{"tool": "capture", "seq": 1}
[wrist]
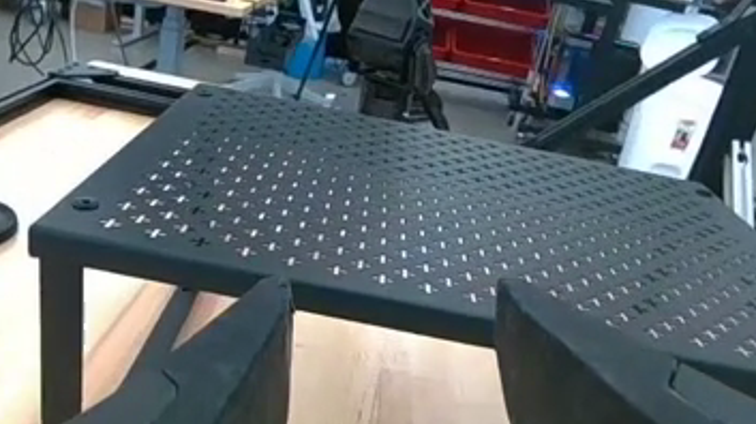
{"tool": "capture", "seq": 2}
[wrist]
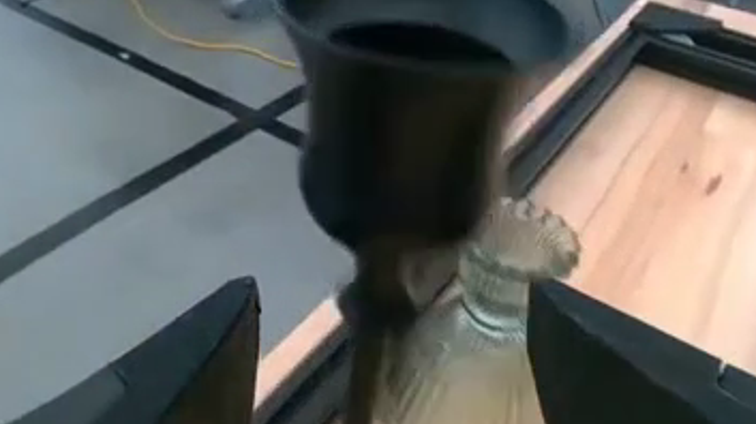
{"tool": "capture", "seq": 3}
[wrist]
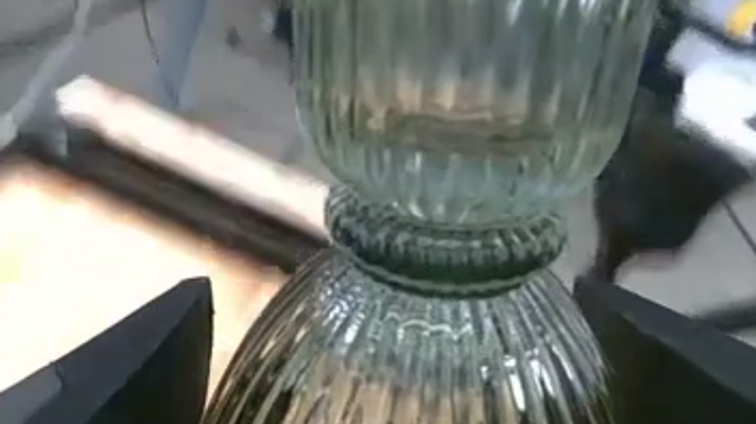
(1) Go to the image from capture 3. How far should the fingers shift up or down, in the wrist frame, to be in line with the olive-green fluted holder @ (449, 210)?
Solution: Up 26mm.
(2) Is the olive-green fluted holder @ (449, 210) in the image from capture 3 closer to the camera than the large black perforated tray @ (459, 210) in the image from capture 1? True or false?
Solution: True.
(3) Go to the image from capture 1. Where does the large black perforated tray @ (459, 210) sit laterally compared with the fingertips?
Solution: Right 45mm.
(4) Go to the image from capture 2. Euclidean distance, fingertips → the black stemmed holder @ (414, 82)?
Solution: 51mm.
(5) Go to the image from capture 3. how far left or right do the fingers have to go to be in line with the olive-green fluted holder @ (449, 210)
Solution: Right 3mm.
